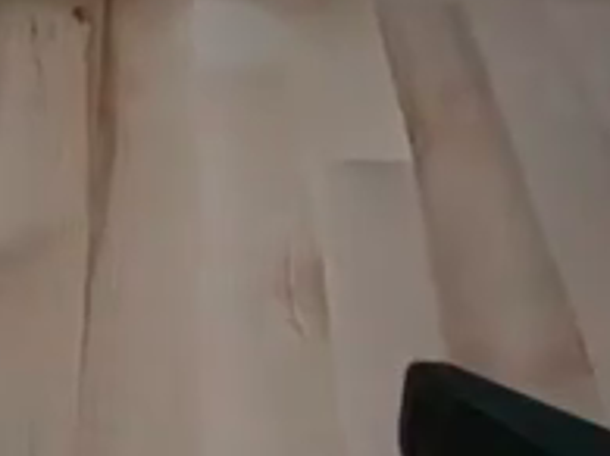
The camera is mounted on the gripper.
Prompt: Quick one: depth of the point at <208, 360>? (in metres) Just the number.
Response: 0.373

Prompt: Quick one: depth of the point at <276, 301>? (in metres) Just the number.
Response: 0.398

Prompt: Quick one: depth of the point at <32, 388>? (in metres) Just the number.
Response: 0.350

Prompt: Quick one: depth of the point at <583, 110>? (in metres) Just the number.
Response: 0.512

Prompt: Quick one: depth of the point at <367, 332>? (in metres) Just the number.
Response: 0.396

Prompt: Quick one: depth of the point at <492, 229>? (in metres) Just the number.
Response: 0.446

